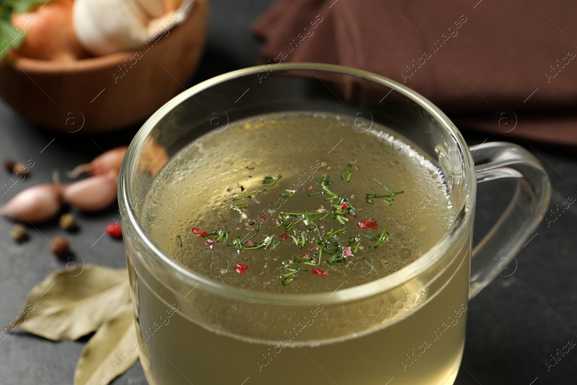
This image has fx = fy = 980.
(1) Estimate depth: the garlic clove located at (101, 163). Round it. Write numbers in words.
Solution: thirty-seven centimetres
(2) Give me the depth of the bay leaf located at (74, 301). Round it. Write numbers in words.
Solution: thirty-two centimetres
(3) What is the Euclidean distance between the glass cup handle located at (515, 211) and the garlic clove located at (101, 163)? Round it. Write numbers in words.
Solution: sixteen centimetres
